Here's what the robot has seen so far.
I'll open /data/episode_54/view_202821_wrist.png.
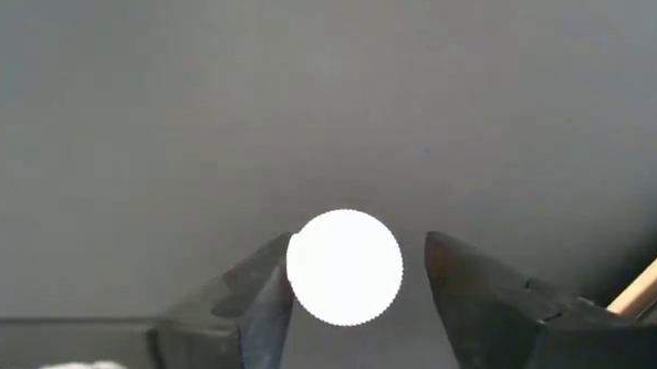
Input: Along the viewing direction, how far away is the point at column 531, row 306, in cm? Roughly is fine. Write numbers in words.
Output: six centimetres
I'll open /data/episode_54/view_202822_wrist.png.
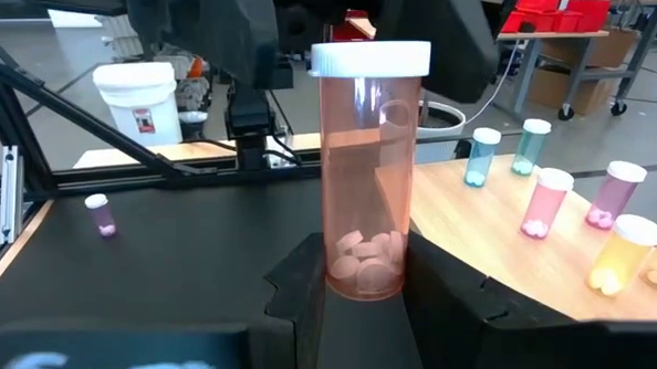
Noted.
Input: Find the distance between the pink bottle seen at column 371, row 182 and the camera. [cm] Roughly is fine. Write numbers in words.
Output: nine centimetres
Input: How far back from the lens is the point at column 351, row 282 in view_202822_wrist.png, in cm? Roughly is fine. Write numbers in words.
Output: ten centimetres
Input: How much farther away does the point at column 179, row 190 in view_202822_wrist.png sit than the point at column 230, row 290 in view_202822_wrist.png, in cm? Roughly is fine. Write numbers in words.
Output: nineteen centimetres
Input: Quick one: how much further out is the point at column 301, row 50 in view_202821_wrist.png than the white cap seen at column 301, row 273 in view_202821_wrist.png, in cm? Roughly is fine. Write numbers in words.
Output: six centimetres
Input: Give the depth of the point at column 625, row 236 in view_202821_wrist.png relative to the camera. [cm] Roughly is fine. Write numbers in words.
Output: fourteen centimetres
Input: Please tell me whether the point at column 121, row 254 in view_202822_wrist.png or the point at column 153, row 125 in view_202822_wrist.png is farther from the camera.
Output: the point at column 153, row 125 in view_202822_wrist.png
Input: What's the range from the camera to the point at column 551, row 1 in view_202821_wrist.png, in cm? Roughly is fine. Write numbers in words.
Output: fifteen centimetres
